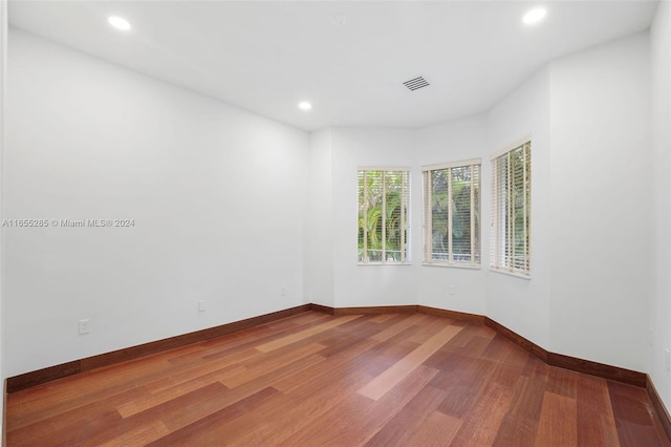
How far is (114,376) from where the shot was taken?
8.93 feet

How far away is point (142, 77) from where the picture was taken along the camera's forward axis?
3.22 m

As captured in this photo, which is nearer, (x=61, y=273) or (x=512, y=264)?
(x=61, y=273)

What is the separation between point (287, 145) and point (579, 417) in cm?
437

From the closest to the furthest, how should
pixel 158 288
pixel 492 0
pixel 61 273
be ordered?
1. pixel 492 0
2. pixel 61 273
3. pixel 158 288

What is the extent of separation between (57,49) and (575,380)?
525 cm

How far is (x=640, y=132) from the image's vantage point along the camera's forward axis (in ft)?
8.47

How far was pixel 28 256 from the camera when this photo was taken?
254cm

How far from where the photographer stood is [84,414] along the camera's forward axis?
2.17 meters

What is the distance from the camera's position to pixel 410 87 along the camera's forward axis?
3.51 metres

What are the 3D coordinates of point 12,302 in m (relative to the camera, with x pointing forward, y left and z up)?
(2.45, 2.52, -0.62)

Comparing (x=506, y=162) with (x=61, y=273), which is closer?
(x=61, y=273)

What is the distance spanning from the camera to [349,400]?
7.69 feet

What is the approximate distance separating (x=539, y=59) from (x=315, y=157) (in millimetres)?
3124

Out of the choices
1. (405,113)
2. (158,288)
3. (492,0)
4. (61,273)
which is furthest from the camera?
(405,113)

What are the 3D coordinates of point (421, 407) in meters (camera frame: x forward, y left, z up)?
(2.25, -0.62, -1.32)

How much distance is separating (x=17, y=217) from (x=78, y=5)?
1.68 metres

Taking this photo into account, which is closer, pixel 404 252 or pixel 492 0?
pixel 492 0

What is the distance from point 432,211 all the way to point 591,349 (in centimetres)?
254

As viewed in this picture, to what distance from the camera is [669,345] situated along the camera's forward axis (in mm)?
2041

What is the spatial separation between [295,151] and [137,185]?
91.7 inches

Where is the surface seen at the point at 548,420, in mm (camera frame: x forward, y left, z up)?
(2119, -1440, -1327)

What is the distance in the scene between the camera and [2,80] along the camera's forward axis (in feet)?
5.73
